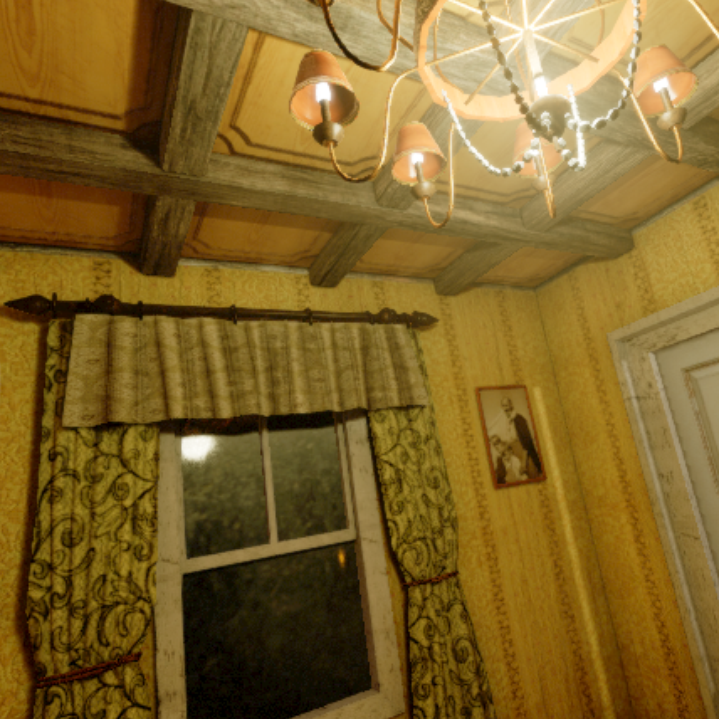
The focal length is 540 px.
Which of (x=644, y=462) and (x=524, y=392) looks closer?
(x=644, y=462)

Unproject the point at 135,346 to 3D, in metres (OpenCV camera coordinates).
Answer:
(-0.96, -0.06, 2.49)

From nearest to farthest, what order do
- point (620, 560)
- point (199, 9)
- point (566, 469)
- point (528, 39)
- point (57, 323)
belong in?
point (528, 39) → point (199, 9) → point (57, 323) → point (620, 560) → point (566, 469)

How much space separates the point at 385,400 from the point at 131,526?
4.22 ft

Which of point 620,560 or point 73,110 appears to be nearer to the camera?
point 73,110

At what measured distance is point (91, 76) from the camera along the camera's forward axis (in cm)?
172

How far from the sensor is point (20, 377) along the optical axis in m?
2.43

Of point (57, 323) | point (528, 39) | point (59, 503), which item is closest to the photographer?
point (528, 39)

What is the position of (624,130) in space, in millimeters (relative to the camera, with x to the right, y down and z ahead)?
(1038, -898, 1976)

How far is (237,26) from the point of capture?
1.45 m

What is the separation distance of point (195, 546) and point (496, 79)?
7.52ft

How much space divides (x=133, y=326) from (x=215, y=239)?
0.57 meters

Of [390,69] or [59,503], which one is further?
[59,503]

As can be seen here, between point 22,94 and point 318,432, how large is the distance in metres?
1.88

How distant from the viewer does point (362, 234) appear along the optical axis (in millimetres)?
2590

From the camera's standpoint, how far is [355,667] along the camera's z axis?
268 cm

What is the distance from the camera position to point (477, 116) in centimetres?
127

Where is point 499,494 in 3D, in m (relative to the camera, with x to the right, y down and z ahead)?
(0.87, 0.82, 3.20)

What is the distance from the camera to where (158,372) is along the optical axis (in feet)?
8.11

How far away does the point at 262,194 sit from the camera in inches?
85.5

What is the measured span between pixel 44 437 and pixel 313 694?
1.64 meters

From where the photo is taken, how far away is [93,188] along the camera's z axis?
7.39 ft

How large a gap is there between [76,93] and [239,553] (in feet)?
6.36
